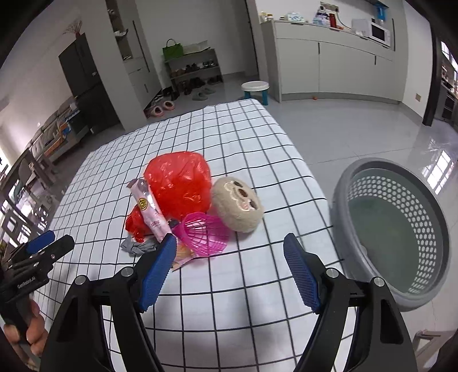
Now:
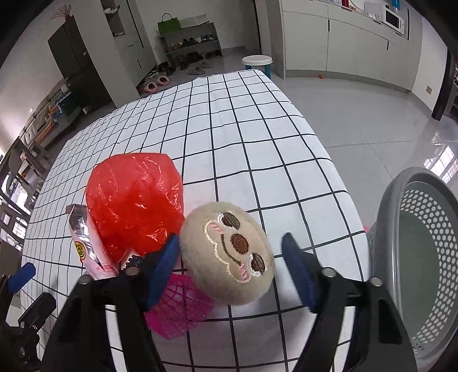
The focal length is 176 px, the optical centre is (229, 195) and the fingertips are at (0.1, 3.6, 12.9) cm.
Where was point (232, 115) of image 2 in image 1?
[235, 135]
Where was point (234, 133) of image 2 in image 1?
[237, 146]
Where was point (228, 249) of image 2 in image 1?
[237, 193]
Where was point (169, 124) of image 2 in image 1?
[189, 141]
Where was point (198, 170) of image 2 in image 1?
[215, 169]
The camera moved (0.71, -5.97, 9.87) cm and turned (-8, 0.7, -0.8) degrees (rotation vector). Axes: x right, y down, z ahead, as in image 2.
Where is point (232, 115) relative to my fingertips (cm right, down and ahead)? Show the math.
Same point in image 1: (235, 135)
Lens distortion: small
With the camera's turn undone = (235, 135) rotated by (8, -0.7, 0.8) degrees = (234, 106)
Disparity in y = 106 - 115 = -9 px, too small to triangulate
Depth ≈ 25.3 cm
Right of the camera ≈ 0.4 cm
Down from the camera ≈ -12.5 cm
Offset = (right, down, depth) - fingertips = (0.4, -12.5, 25.3) - (0.1, 3.6, 12.9) = (0.3, -16.1, 12.4) cm
Would closing now pinch that exact spot? no
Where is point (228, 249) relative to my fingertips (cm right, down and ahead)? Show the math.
Same point in image 1: (237, 193)
Lens distortion: small
With the camera's turn undone = (237, 193) rotated by (8, -0.7, 0.8) degrees = (235, 168)
Disparity in y = 168 - 249 = -81 px
Pixels from centre = 168 - 195 = -27 px
Depth = (focal length * move down - pixels from centre * move ahead) / disparity = (176 * (-5.97) - (-27) * 9.87) / (-81) = (-1050.72 - (-266.49)) / (-81) = -784.23 / (-81) = 9.7 cm
Right of the camera = (x - centre x) * depth / focal length = (228 - 229) * 9.7 / 176 = -0.1 cm
Down from the camera = (y - centre y) * depth / focal length = (249 - 195) * 9.7 / 176 = 3.0 cm
Offset = (right, down, depth) - fingertips = (-0.1, 3.0, 9.7) - (0.1, 3.6, 12.9) = (-0.2, -0.6, -3.2) cm
Would closing now pinch that exact spot? maybe
